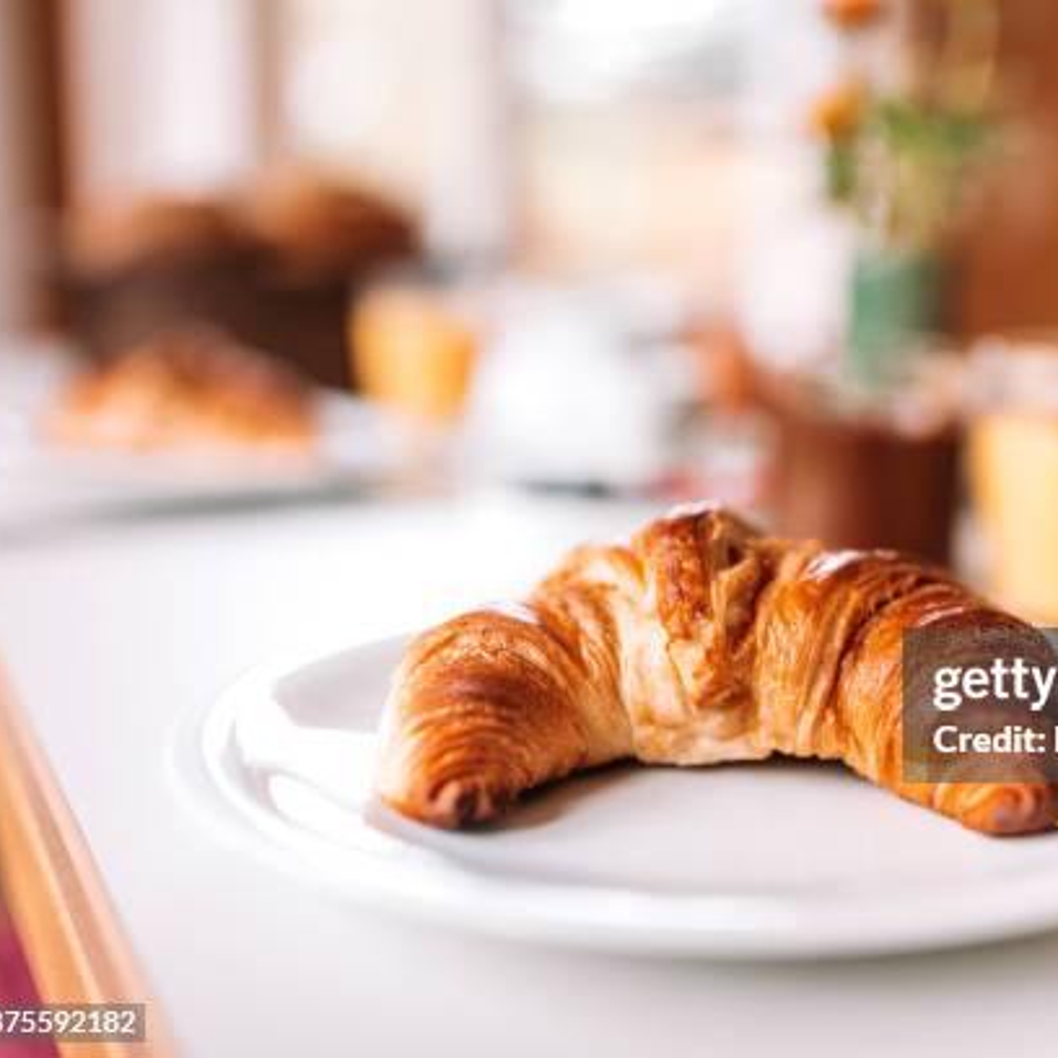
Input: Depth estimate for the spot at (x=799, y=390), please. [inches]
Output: Roughly 29.0 in.
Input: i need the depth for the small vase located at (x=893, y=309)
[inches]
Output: That's 34.4 in.
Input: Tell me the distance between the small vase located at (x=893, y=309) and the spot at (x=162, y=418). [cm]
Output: Best guess: 26.1 cm.
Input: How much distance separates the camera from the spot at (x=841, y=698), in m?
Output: Depth: 0.476 m.
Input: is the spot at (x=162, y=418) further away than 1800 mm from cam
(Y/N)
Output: N.
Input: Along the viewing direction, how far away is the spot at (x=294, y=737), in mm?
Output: Roughly 474 mm.
